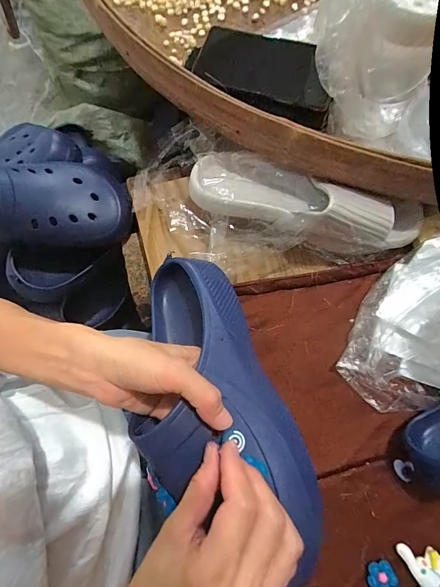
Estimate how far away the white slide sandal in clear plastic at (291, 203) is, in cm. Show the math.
Endpoints: (190, 172), (415, 239)
Real size ≈ 26.7 cm
Apparent size = √((415 − 190)² + (239 − 172)²) = 235 px
Focal length ≈ 330 px
Distance = focal length × real size ÷ apparent size = 330 × 26.7 ÷ 235 = 37.5 cm
